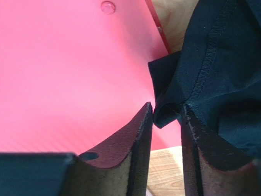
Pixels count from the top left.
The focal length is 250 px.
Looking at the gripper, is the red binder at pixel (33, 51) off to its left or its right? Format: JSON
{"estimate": "left"}
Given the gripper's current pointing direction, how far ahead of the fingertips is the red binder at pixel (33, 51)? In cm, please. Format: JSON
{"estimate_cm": 3}
